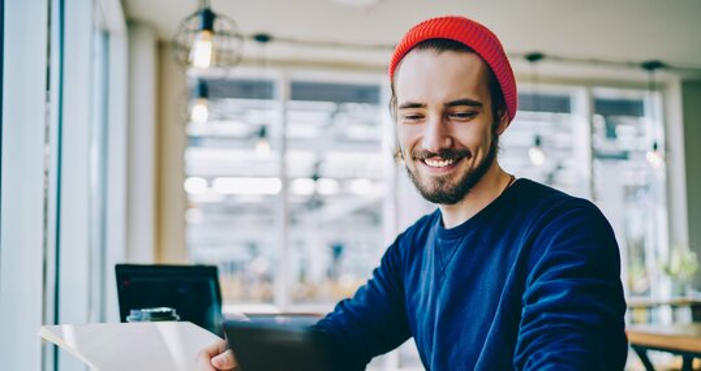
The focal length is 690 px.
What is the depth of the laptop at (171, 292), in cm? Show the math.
Edge pixels: (117, 298), (222, 300)
Physical size ≈ 28.8 cm
Size in pixels = √((222 - 117)² + (300 - 298)²) = 105 px
Depth = focal length · physical size / size in pixels = 690 · 28.8 / 105 = 189.3 cm
